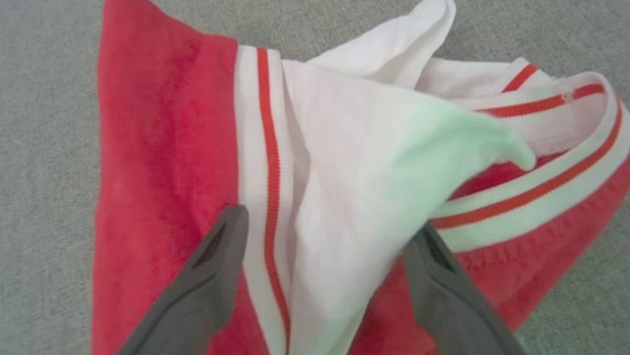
What distance is pixel (x=570, y=33) from the camera at?
A. 16.4 centimeters
B. 11.7 centimeters
C. 5.9 centimeters
D. 8.3 centimeters
Answer: A.
What is the true 3D distance from pixel (x=570, y=33) to pixel (x=72, y=343)?
A. 25.3 centimeters
B. 69.0 centimeters
C. 15.3 centimeters
D. 41.8 centimeters
Answer: A.
How far is pixel (x=493, y=5) away from pixel (x=467, y=0)?
A. 1.2 centimeters
B. 2.3 centimeters
Answer: A.
Farther one, pixel (x=31, y=163) or pixel (x=50, y=311)?
A. pixel (x=31, y=163)
B. pixel (x=50, y=311)
Answer: A.
How much distance lies between pixel (x=7, y=123) and pixel (x=31, y=163), point to point?
A. 3.7 centimeters
B. 2.1 centimeters
Answer: A.
Pixel (x=467, y=0) — depth?
A. 17.9 centimeters
B. 8.3 centimeters
Answer: A.
Find the distance between pixel (x=493, y=5) and the camera.
A. 26.9 centimeters
B. 17.6 centimeters
Answer: B.
Find the distance between pixel (x=72, y=343) and the camera.
A. 16.2 centimeters
B. 10.5 centimeters
Answer: A.
